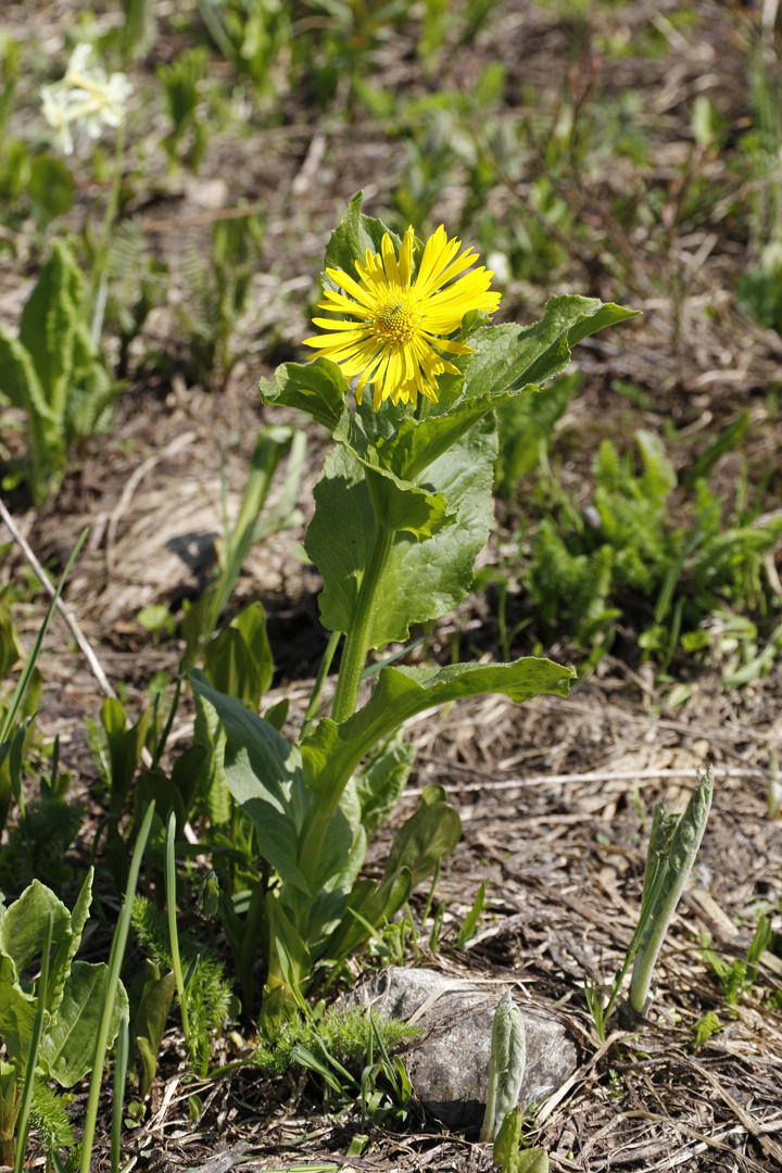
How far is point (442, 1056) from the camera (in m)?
0.823
